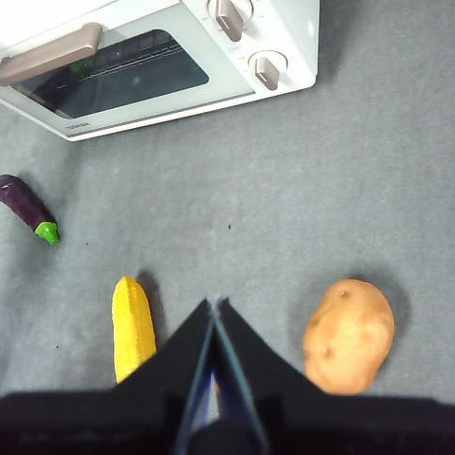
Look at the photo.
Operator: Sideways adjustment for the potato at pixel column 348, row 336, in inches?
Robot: For the potato at pixel column 348, row 336: 3.9 in to the right.
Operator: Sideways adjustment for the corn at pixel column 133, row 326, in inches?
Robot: For the corn at pixel column 133, row 326: 3.5 in to the left.
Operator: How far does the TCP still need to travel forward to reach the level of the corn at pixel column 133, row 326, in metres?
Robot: Around 0.269 m to go.
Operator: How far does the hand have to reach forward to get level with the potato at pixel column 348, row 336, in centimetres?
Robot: 15.8 cm ahead.
